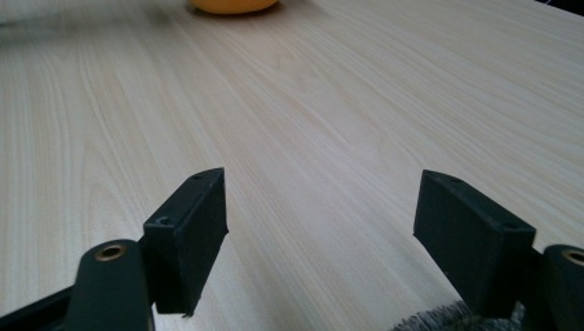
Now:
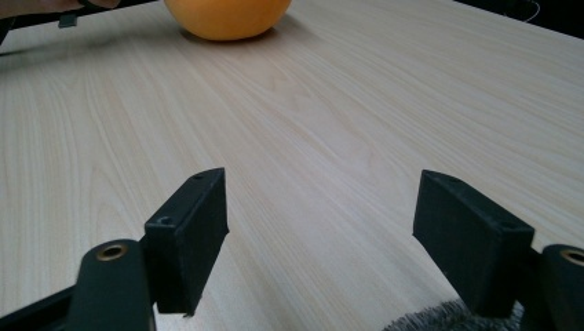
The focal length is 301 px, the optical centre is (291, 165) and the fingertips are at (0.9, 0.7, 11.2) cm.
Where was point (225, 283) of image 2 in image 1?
[224, 273]
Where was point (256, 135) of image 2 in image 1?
[260, 116]
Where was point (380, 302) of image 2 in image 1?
[389, 298]
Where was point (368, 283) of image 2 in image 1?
[376, 277]
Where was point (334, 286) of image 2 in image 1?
[340, 279]
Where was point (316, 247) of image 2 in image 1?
[321, 237]
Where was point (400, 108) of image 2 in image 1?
[412, 91]
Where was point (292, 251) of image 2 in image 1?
[296, 241]
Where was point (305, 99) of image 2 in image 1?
[312, 80]
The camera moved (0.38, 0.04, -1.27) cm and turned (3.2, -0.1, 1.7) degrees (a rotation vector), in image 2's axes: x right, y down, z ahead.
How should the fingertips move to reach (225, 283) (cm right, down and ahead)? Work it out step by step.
Match in image 1: (224, 273)
Lens distortion: small, but the shift is too small to rely on once the turn is undone
Depth ≈ 16.2 cm
Right of the camera = (x − centre x) × depth / focal length = (225 − 291) × 16.2 / 301 = -3.6 cm
Down from the camera = (y − centre y) × depth / focal length = (283 − 165) × 16.2 / 301 = 6.4 cm
From the fingertips = (right, down, depth) − fingertips = (-3.6, 6.4, 16.2) − (0.9, 0.7, 11.2) = (-4.5, 5.7, 5.0) cm
Between the fingers? no
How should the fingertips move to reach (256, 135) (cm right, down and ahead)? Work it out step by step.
Match in image 1: (260, 116)
Lens distortion: small
Corrected for the turn = (260, 116) rotated by (-3.2, 0.1, -1.7) degrees = (260, 134)
Parallax in x = 260 − 256 = 4 px, too small to triangulate
Depth ≈ 24.8 cm
Right of the camera = (x − centre x) × depth / focal length = (256 − 291) × 24.8 / 301 = -2.9 cm
Down from the camera = (y − centre y) × depth / focal length = (135 − 165) × 24.8 / 301 = -2.5 cm
From the fingertips = (right, down, depth) − fingertips = (-2.9, -2.5, 24.8) − (0.9, 0.7, 11.2) = (-3.8, -3.2, 13.6) cm
Between the fingers? no
